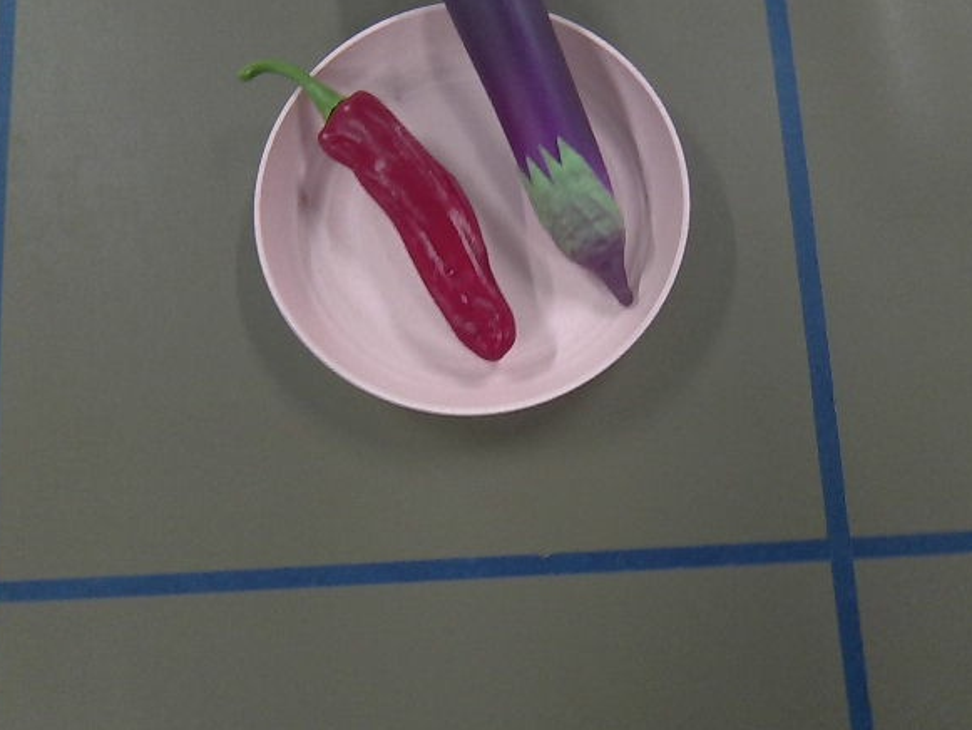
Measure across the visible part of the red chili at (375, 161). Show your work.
Real size ≈ 15.9 cm
Edges: (297, 67), (514, 328)
Size in pixels = √((514 - 297)² + (328 - 67)²) = 339 px
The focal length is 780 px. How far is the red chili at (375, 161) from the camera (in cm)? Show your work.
Depth = focal length × real size / size in pixels = 780 × 15.9 / 339 = 36.6 cm
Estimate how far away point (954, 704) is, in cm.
34.3
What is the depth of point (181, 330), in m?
0.385
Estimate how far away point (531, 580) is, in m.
0.360
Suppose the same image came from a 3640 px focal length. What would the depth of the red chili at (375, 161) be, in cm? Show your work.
Depth = focal length × real size / size in pixels = 3640 × 15.9 / 339 = 170.7 cm
